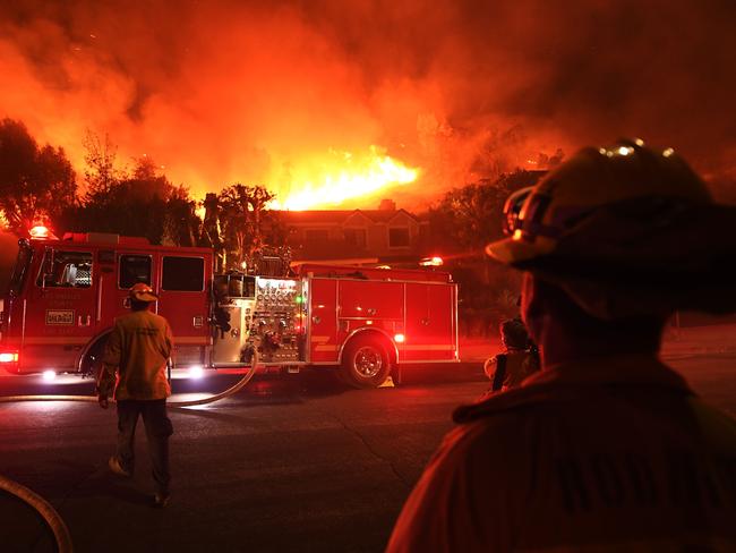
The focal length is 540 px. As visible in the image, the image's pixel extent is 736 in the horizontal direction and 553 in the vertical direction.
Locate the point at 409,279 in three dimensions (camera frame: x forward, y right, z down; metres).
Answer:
(12.25, 0.95, 0.06)

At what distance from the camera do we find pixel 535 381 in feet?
3.34

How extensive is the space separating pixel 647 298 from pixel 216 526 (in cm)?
389

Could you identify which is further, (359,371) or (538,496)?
(359,371)

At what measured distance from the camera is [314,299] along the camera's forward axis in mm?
11047

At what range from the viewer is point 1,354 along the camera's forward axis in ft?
29.0

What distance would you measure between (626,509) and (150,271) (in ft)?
33.5

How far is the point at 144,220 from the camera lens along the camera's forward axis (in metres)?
28.6

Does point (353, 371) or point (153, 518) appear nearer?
point (153, 518)

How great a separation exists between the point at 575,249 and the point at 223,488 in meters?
4.60

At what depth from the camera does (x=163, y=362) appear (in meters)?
5.01

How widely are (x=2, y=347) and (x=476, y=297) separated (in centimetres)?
2160

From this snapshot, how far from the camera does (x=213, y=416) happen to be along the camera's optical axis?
7.93 meters

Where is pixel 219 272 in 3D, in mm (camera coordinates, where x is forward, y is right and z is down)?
(11523, -3205, -85)

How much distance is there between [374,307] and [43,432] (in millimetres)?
6501

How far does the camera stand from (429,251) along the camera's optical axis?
3728cm

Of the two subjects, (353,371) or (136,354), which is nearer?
(136,354)

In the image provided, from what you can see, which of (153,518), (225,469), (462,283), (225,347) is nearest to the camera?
(153,518)

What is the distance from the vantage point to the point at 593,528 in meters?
0.84

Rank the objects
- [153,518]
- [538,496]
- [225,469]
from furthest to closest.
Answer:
[225,469] > [153,518] > [538,496]

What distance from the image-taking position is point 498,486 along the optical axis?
0.88 meters

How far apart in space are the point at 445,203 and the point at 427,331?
86.9ft

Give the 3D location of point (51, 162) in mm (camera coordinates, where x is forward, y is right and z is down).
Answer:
(33125, -19579, -7040)
